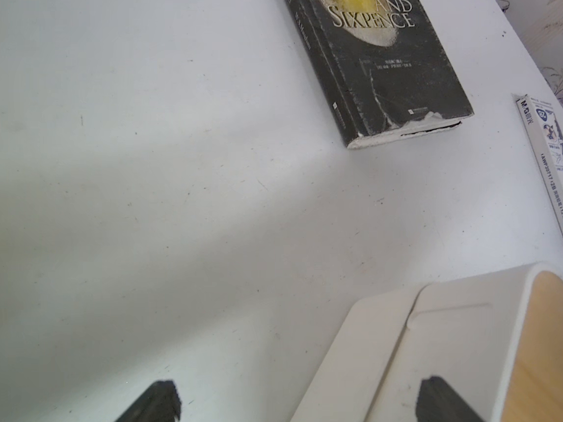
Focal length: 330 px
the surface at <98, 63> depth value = 0.20 metres
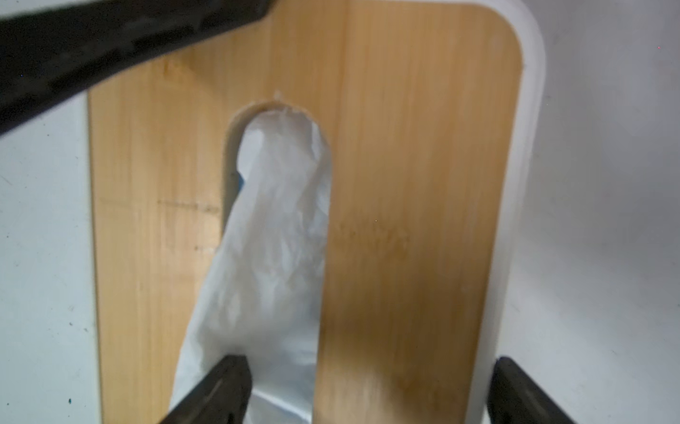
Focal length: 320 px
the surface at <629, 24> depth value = 0.11 metres
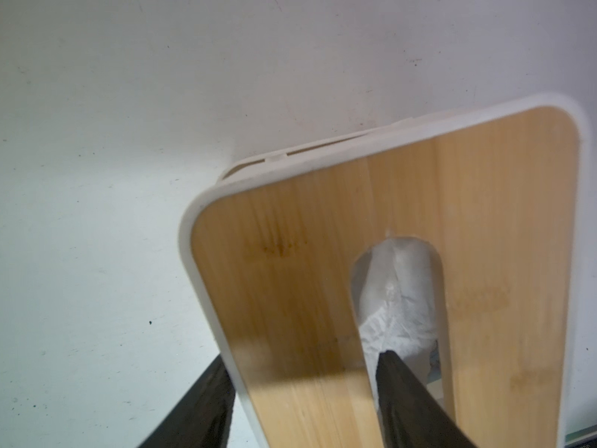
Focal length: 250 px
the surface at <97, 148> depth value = 0.16 metres
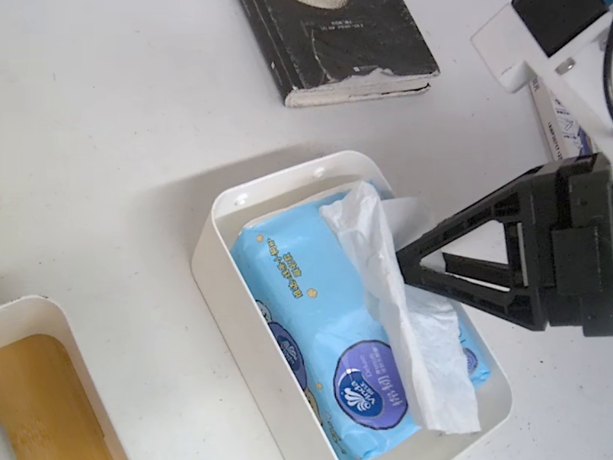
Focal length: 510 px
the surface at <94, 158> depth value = 0.34 metres
